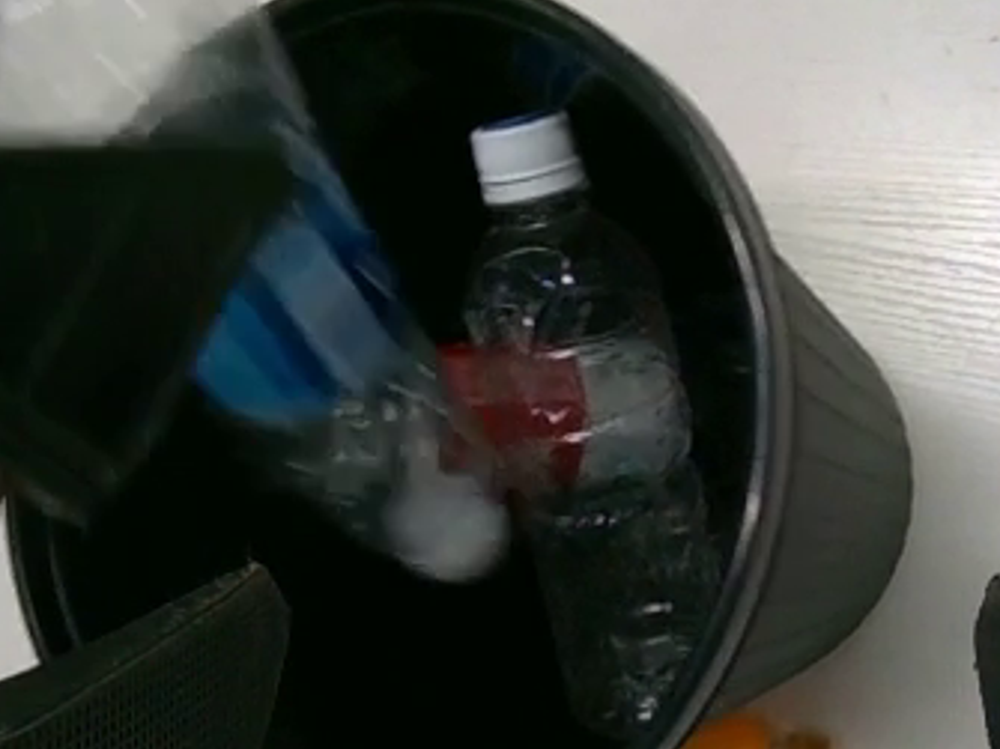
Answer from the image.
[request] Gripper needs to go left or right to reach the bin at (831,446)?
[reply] Right.
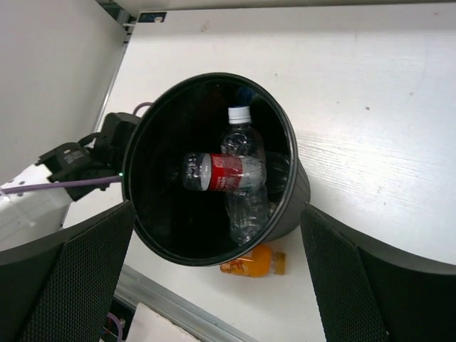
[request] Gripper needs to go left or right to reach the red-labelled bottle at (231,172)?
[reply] Right.
